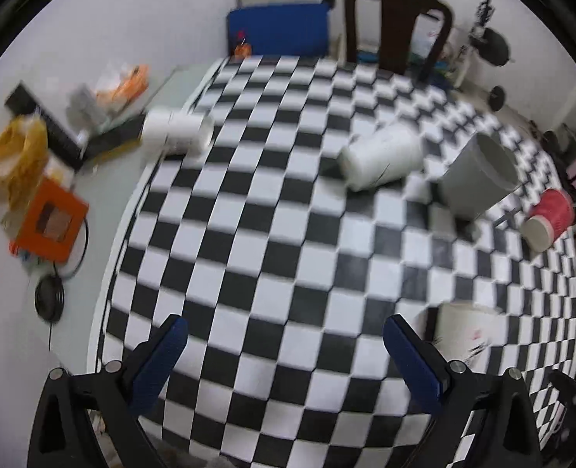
**Question:** Find a grey cup. Give the pixel, then the depth in cm.
**Answer:** (480, 175), 18 cm

**Question:** distance from camera to pixel (127, 223) (cm)? Round it. Just the number.
**Answer:** 27

